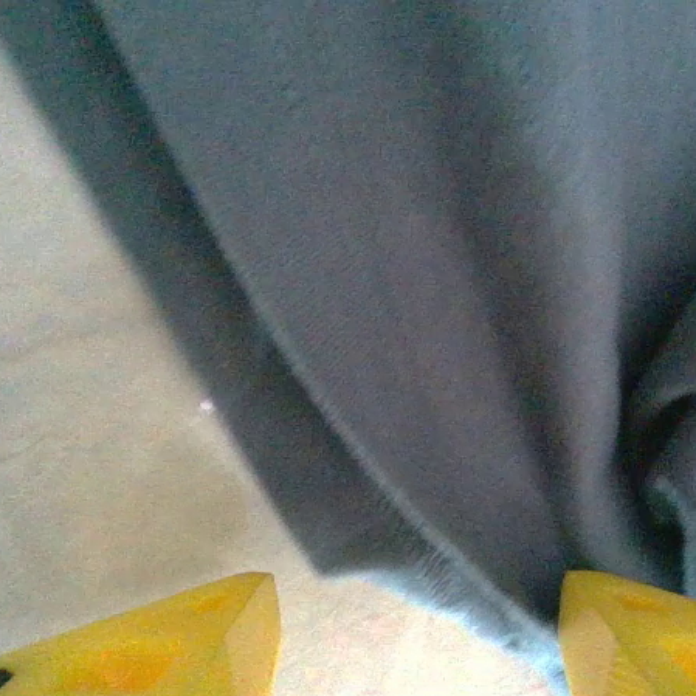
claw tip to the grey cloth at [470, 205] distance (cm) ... 5.9
